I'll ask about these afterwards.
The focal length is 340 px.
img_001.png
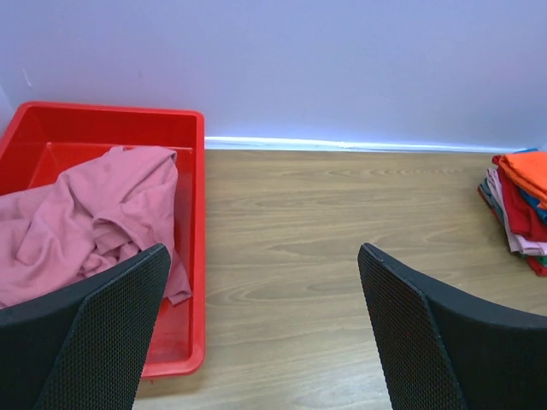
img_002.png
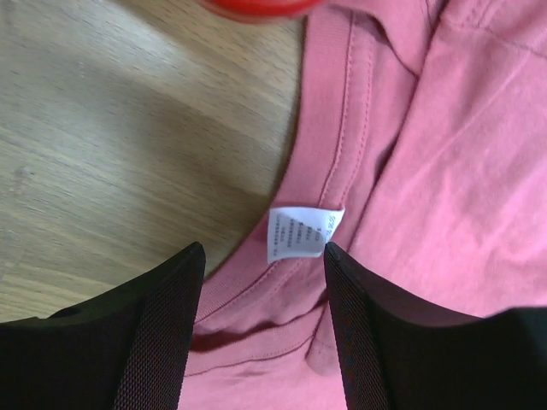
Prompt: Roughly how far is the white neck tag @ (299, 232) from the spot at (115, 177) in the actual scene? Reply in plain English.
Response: Roughly 0.081 meters.

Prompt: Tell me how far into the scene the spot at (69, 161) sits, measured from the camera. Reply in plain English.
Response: Approximately 0.128 meters.

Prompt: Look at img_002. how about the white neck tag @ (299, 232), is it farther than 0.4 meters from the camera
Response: nope

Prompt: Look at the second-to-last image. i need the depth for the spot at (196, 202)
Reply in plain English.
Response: Maybe 0.477 meters.

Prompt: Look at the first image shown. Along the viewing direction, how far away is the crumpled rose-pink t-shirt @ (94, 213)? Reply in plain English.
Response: The crumpled rose-pink t-shirt @ (94, 213) sits about 0.410 meters away.

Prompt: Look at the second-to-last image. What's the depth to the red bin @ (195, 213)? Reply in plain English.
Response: It's about 0.463 meters away.

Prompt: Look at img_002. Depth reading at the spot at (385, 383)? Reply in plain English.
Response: I'd say 0.067 meters.

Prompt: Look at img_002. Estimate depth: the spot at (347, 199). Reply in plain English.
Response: Approximately 0.153 meters.

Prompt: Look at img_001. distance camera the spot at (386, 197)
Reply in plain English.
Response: About 0.662 meters.

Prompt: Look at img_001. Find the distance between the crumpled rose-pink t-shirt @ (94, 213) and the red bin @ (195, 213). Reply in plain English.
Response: Roughly 0.124 meters.

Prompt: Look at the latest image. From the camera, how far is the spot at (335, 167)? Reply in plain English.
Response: Roughly 0.146 meters from the viewpoint.

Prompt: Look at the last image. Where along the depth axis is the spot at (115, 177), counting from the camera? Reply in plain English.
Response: 0.133 meters or so.

